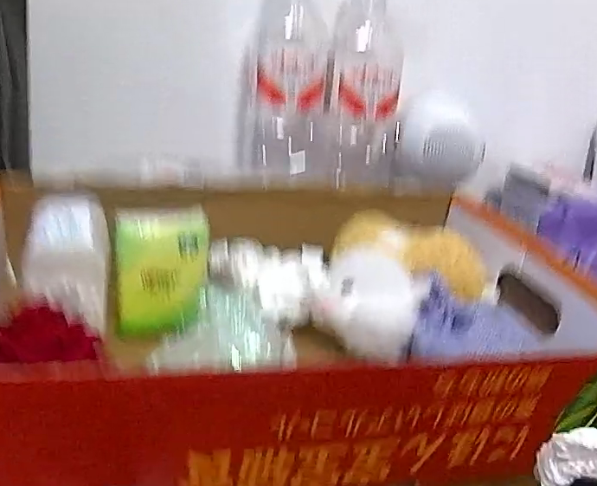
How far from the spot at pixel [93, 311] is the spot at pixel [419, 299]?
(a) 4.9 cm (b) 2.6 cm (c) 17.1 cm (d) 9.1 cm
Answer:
(c)
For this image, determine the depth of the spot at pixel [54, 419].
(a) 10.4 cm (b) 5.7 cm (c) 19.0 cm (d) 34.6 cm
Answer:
(c)
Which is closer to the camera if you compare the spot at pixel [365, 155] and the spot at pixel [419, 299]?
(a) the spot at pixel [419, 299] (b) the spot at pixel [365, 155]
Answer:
(a)
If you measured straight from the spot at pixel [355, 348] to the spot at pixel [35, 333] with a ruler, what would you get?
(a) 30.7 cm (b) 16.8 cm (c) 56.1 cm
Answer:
(b)
